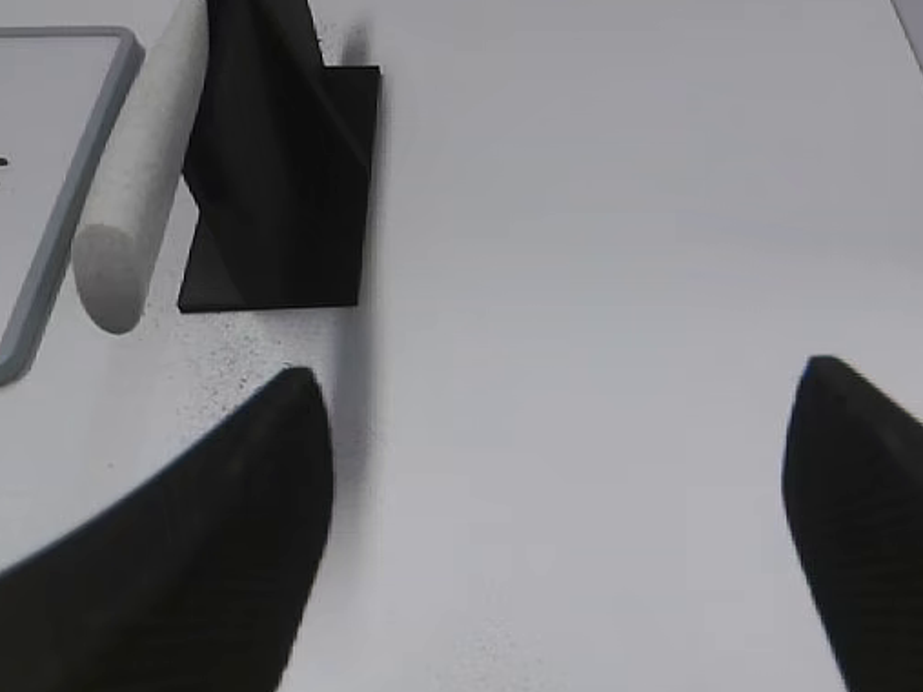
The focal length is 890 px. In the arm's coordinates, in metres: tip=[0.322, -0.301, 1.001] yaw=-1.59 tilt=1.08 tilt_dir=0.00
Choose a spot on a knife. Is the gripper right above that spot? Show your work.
Knife: at (142, 164)
Spot straight below the gripper: below the picture
Error right in the picture ≈ -0.120 m
Error up in the picture ≈ 0.125 m
Picture right, in the arm's axes = (cos(yaw), sin(yaw)) = (cos(-1.59), sin(-1.59)) = (-0.019, -1.000)
Picture up, in the arm's axes = (-sin(yaw), cos(yaw)) = (1.000, -0.019)
Move = error right × picture right + error up × picture up = -0.120 × (-0.019, -1.000) + 0.125 × (1.000, -0.019) = (0.127, 0.118) m
New position = tip + move = (0.322, -0.301) + (0.127, 0.118) = (0.449, -0.183) m
Length of the move = √(0.127² + 0.118²) = 0.173 m
Lined up (within 0.02 m)? 0.173 ≥ 0.02, so no
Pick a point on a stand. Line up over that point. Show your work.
Stand: at (281, 155)
Spot straight below the gripper: below the picture
Error right in the picture ≈ -0.122 m
Error up in the picture ≈ 0.215 m
Picture right, in the arm's axes = (cos(yaw), sin(yaw)) = (cos(-1.59), sin(-1.59)) = (-0.019, -1.000)
Picture up, in the arm's axes = (-sin(yaw), cos(yaw)) = (1.000, -0.019)
Move = error right × picture right + error up × picture up = -0.122 × (-0.019, -1.000) + 0.215 × (1.000, -0.019) = (0.217, 0.118) m
New position = tip + move = (0.322, -0.301) + (0.217, 0.118) = (0.539, -0.183) m
Length of the move = √(0.217² + 0.118²) = 0.247 m
Already lined up (within 0.02 m)? 0.247 ≥ 0.02, so no
